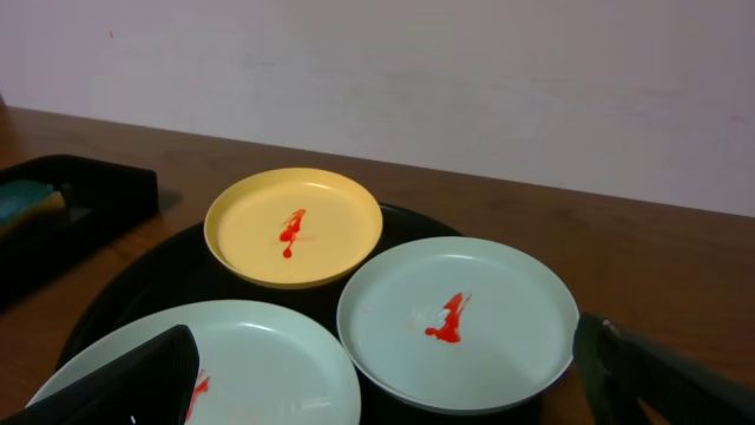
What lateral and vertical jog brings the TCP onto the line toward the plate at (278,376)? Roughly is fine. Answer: left: 7 centimeters / down: 15 centimeters
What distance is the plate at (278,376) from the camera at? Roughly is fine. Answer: about 27 centimeters
